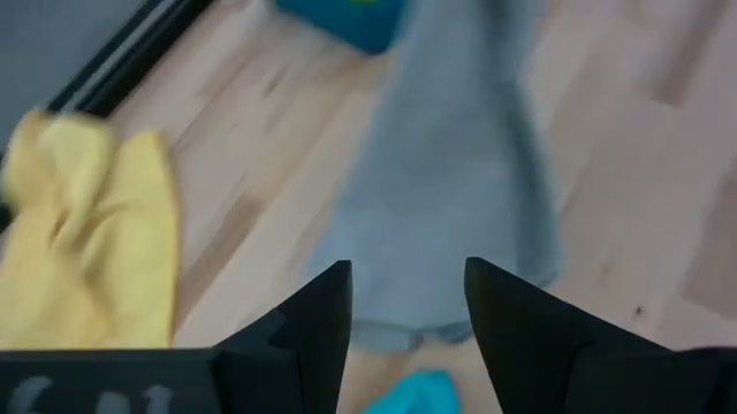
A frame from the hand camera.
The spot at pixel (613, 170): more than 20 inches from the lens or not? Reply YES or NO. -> NO
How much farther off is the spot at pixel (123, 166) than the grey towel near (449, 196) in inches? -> 2.1 inches
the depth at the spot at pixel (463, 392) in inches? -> 10.5 inches
